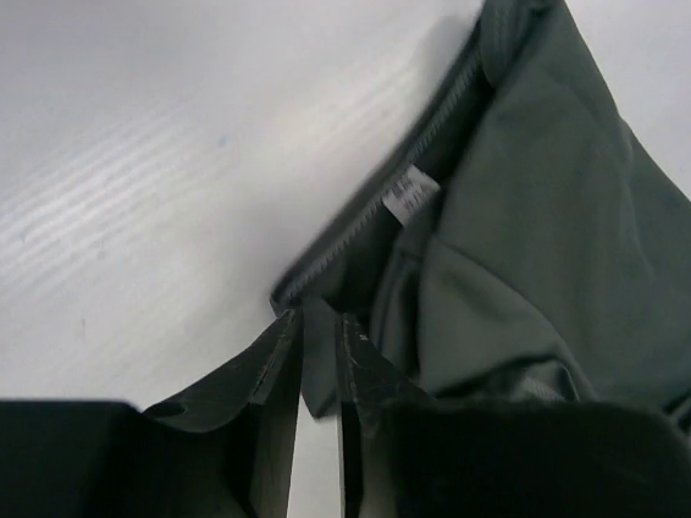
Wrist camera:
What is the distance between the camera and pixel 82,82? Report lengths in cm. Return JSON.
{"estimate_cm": 17.0}
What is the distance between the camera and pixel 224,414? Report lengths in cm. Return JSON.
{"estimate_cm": 7.0}
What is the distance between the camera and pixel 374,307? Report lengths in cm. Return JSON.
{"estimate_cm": 20.0}
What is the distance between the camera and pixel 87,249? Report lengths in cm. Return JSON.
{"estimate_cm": 17.7}
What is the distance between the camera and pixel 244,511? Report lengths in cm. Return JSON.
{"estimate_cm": 6.4}
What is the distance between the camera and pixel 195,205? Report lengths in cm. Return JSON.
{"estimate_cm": 18.5}
